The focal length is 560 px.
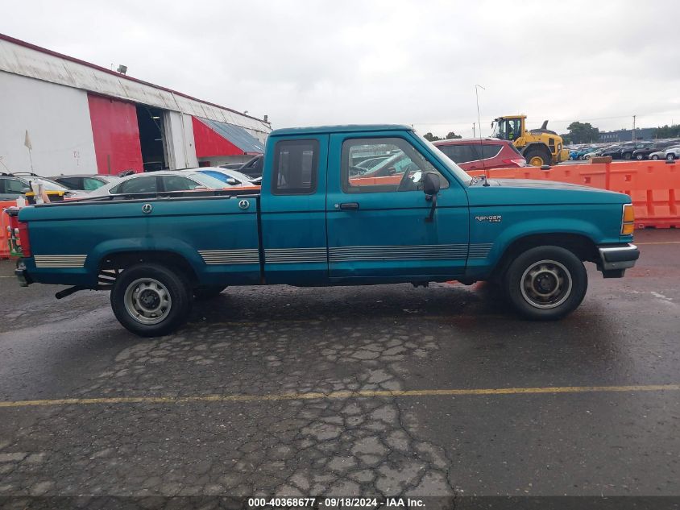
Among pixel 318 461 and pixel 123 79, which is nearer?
pixel 318 461

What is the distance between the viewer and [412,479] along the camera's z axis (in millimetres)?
2996

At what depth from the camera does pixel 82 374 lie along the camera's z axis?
15.7ft

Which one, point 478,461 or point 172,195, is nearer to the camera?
point 478,461

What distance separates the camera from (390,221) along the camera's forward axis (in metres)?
5.23

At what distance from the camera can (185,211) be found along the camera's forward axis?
5.34 metres

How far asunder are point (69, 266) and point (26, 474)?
2.68m

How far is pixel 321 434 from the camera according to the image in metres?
3.52

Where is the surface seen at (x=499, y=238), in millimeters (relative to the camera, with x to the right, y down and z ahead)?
(1493, -150, 5218)

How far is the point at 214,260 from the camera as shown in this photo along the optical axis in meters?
5.42

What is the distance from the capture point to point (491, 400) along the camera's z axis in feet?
12.7

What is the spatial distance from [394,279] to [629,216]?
2288 mm

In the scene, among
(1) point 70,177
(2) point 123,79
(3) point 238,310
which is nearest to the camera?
(3) point 238,310

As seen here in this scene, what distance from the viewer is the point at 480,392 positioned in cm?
401

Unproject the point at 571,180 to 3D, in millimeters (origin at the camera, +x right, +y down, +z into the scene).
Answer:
(4556, -1458, 10997)

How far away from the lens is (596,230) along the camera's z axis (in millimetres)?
5233

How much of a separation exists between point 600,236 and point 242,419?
3664 mm

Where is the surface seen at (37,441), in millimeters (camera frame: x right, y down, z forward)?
(-1980, 1218, 3662)

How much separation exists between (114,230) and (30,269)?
1.00m

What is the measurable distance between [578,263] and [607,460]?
8.23ft

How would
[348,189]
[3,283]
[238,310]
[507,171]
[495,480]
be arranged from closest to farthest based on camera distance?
[495,480] < [348,189] < [238,310] < [3,283] < [507,171]

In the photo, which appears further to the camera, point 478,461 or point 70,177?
point 70,177

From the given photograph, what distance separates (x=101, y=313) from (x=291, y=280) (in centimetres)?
282
